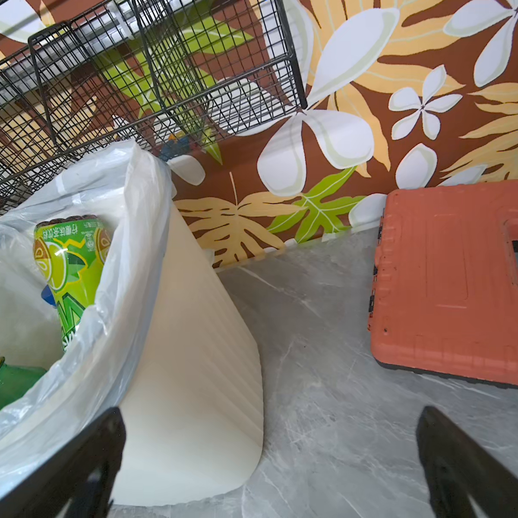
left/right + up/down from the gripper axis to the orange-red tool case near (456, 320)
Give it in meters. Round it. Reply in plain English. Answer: It's 0.21 m right and 0.11 m down.
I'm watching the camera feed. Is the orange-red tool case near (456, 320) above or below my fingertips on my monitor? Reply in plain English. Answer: In the frame, the orange-red tool case near (456, 320) is above the fingertips.
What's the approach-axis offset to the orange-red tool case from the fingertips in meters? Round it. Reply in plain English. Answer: 0.19 m or so.
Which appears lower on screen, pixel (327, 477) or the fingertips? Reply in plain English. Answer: Pixel (327, 477) is lower in the picture.
